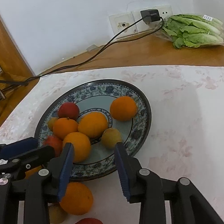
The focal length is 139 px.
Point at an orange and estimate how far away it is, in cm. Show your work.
Pixel: (77, 146)
Endpoints: (69, 133), (87, 158)
Span in the image = √((87 − 69)² + (158 − 133)²) = 31 px
Actual span ≈ 3.4 cm
Distance from the camera = focal length × actual span / span in the image = 139 × 3.4 / 31 = 15.2 cm
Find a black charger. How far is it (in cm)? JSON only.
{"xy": [149, 16], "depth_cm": 33.8}
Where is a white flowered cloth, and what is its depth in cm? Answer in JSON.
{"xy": [207, 128], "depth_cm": 12.9}
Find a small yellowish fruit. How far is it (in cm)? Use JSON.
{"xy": [56, 214], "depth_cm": 10.9}
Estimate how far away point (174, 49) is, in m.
0.290
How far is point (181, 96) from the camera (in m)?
0.177
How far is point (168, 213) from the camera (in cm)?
9.1
